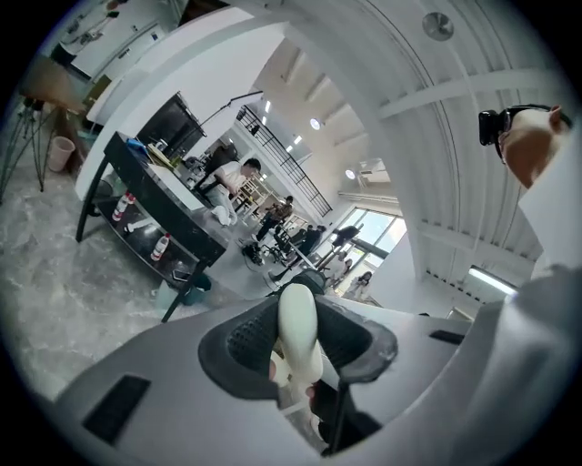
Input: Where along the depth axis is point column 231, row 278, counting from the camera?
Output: approx. 1477 mm
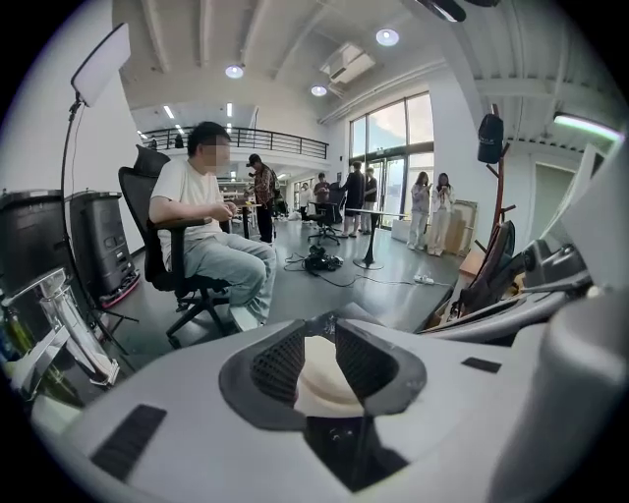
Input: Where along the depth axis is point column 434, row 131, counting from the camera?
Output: approx. 2503 mm
